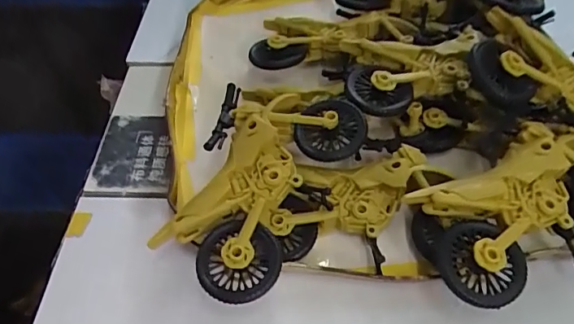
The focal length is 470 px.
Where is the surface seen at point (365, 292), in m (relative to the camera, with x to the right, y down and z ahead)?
(0.039, 0.065, 0.230)

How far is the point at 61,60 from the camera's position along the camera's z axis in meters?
0.554

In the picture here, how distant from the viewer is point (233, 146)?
23.9 centimetres

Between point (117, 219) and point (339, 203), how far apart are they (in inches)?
4.80

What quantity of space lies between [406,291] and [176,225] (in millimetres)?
116

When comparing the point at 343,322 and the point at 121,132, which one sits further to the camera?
the point at 121,132

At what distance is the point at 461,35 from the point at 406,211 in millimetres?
120

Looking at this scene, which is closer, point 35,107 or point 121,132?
point 121,132

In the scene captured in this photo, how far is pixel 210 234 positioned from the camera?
8.67 inches

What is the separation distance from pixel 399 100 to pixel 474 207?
7.3cm

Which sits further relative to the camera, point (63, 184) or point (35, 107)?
point (63, 184)

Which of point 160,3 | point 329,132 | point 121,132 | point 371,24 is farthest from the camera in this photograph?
point 160,3

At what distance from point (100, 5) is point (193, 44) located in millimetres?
186

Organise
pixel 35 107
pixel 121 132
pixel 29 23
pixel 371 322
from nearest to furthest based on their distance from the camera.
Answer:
pixel 371 322, pixel 121 132, pixel 29 23, pixel 35 107

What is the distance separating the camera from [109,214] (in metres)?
0.258

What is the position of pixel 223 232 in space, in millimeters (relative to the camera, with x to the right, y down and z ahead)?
(-30, 33, 220)

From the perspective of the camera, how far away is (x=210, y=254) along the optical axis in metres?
0.214

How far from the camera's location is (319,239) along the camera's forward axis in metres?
0.241

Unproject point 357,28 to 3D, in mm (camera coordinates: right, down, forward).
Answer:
(49, -94, 327)

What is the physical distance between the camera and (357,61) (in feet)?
0.973

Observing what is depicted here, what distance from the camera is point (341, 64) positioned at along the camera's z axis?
0.316m

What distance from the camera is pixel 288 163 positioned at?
0.228 metres

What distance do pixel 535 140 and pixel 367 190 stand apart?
0.087 m
